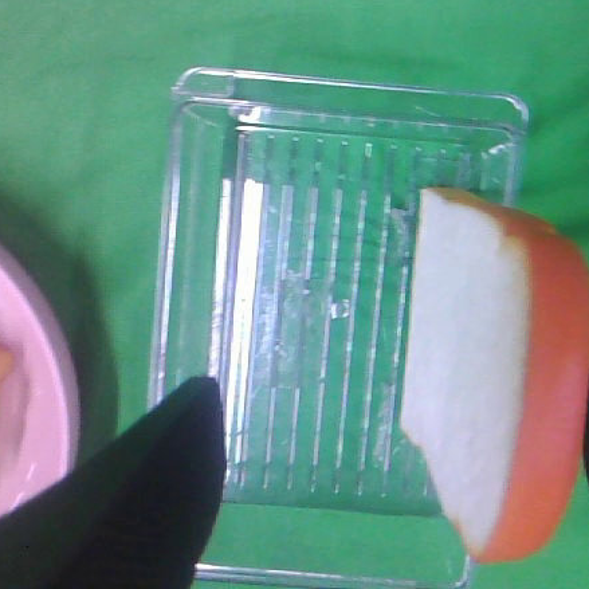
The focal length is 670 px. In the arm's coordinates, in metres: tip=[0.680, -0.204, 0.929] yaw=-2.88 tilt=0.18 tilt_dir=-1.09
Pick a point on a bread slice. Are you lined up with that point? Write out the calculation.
Bread slice: pixel (499, 346)
Going straight down, the gripper lands at: (401, 235)
Gap right in the picture ≈ 0.028 m
Gap up in the picture ≈ -0.008 m
Picture right, in the arm's axes = (cos(yaw), sin(yaw)) = (cos(-2.88), sin(-2.88)) = (-0.966, -0.259)
Picture up, in the arm's axes = (-sin(yaw), cos(yaw)) = (0.259, -0.966)
Move = gap right * picture right + gap up * picture up = 0.028 * (-0.966, -0.259) + (-0.008) * (0.259, -0.966) = (-0.029, 0.000) m
Goal = tip + move = (0.680, -0.204) + (-0.029, 0.000) = (0.651, -0.204) m
Length of the move = sqrt((-0.029)^2 + 0.000^2) = 0.029 m
Lined up (within 0.02 m)? 0.029 >= 0.02, so no
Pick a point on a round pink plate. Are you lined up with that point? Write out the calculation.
Round pink plate: pixel (8, 313)
Going straight down, the gripper lands at: (401, 235)
Gap right in the picture ≈ -0.173 m
Gap up in the picture ≈ -0.034 m
Picture right, in the arm's axes = (cos(yaw), sin(yaw)) = (cos(-2.88), sin(-2.88)) = (-0.966, -0.259)
Picture up, in the arm's axes = (-sin(yaw), cos(yaw)) = (0.259, -0.966)
Move = gap right * picture right + gap up * picture up = -0.173 * (-0.966, -0.259) + (-0.034) * (0.259, -0.966) = (0.158, 0.078) m
Goal = tip + move = (0.680, -0.204) + (0.158, 0.078) = (0.838, -0.126) m
Length of the move = sqrt(0.158^2 + 0.078^2) = 0.176 m
Lined up (within 0.02 m)? 0.176 >= 0.02, so no
